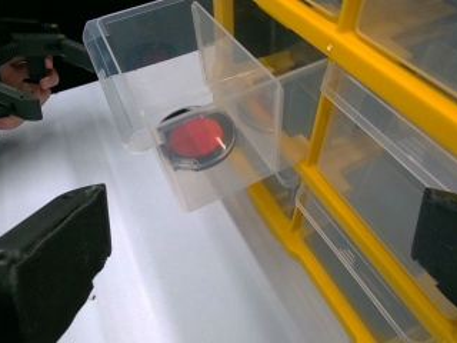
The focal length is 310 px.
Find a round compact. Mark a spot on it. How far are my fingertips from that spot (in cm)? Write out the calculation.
Where the fingertips would meet: pixel (254, 189), depth ≈ 11.2 cm
Round compact: pixel (197, 146), depth ≈ 15.8 cm
Ahead = object depth − fingertip depth = 15.8 − 11.2 = 4.6 cm
Right of the fingertips ≈ -2.5 cm
Down from the fingertips ≈ -1.9 cm
Straight-line distance = √(ahead² + right² + down²) = √(4.6² + (-2.5)² + (-1.9)²) = 5.6 cm
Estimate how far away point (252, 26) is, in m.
0.25
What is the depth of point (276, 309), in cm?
27.2
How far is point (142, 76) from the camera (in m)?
0.24
